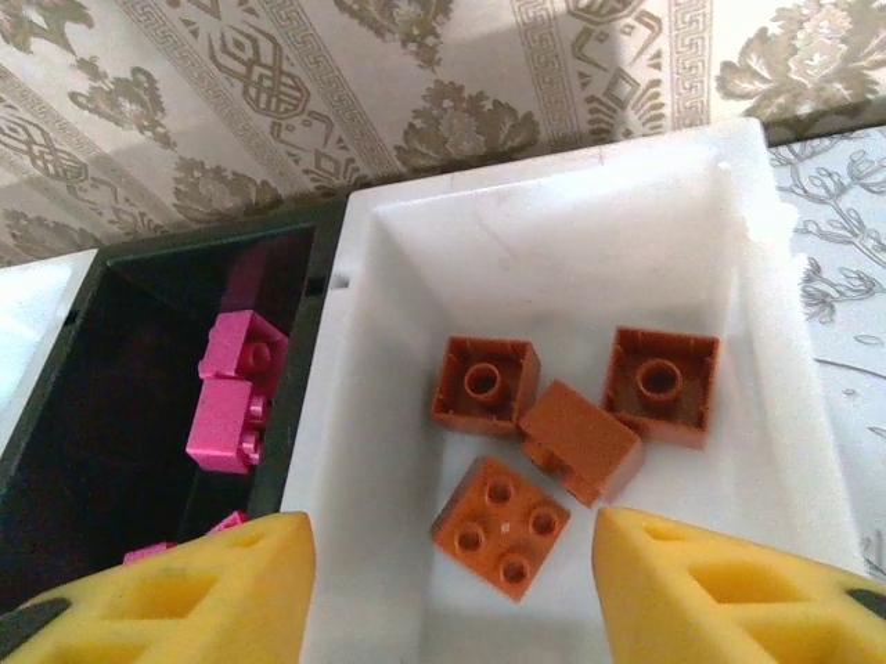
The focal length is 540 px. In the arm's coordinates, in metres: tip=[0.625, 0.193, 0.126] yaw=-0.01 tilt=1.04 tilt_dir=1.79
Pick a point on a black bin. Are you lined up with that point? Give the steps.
Black bin: at (126, 347)
Where the gripper would land if lowered straight down: (567, 595)
Error right in the image: about -0.155 m
Error up in the image: about 0.092 m
Image right, in the arm's axes = (cos(yaw), sin(yaw)) = (cos(-0.01), sin(-0.01)) = (1.000, -0.010)
Image up, in the arm's axes = (-sin(yaw), cos(yaw)) = (0.010, 1.000)
Move = error right * image right + error up * image up = -0.155 * (1.000, -0.010) + 0.092 * (0.010, 1.000) = (-0.154, 0.094) m
Goal = tip + move = (0.625, 0.193) + (-0.154, 0.094) = (0.471, 0.287) m
Distance to move = sqrt((-0.154)^2 + 0.094^2) = 0.180 m
Lined up (within 0.02 m)? 0.180 >= 0.02, so no
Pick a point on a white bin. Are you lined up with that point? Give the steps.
White bin: at (582, 223)
Where the gripper would land if lowered straight down: (567, 595)
Error right in the image: about 0.029 m
Error up in the image: about 0.094 m
Image right, in the arm's axes = (cos(yaw), sin(yaw)) = (cos(-0.01), sin(-0.01)) = (1.000, -0.010)
Image up, in the arm's axes = (-sin(yaw), cos(yaw)) = (0.010, 1.000)
Move = error right * image right + error up * image up = 0.029 * (1.000, -0.010) + 0.094 * (0.010, 1.000) = (0.030, 0.094) m
Goal = tip + move = (0.625, 0.193) + (0.030, 0.094) = (0.655, 0.287) m
Distance to move = sqrt(0.030^2 + 0.094^2) = 0.099 m
Lined up (within 0.02 m)? 0.099 >= 0.02, so no
